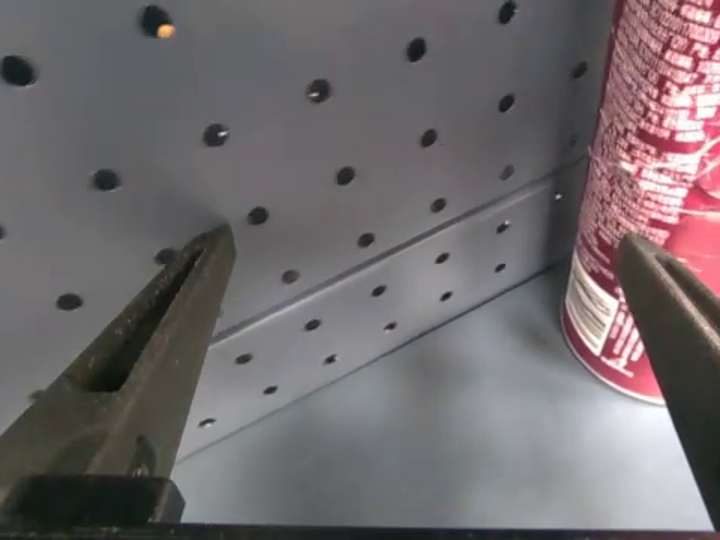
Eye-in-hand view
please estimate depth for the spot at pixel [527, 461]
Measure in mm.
around 166 mm
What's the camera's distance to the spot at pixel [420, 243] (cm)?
around 16.0 cm
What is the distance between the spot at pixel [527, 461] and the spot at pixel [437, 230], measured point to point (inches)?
around 3.4 in
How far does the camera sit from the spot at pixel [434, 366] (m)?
around 0.192 m
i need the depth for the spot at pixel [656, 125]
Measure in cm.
around 10.9 cm
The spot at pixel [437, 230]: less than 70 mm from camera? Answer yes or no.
no
